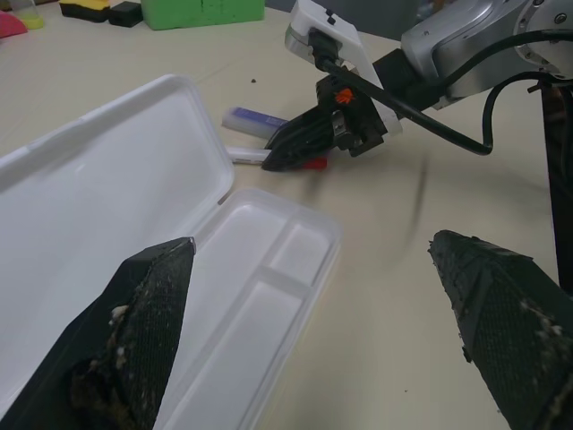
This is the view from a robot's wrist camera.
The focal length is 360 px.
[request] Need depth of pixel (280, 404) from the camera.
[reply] About 7.1 inches
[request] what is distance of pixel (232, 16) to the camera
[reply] About 23.6 inches
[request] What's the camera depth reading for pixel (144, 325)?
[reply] About 2.6 inches
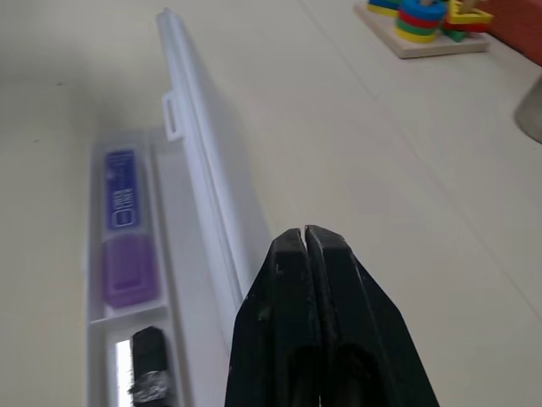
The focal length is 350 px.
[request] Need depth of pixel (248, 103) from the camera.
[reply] About 12.1 inches
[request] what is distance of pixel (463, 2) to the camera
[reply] About 15.8 inches
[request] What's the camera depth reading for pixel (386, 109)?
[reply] About 13.1 inches
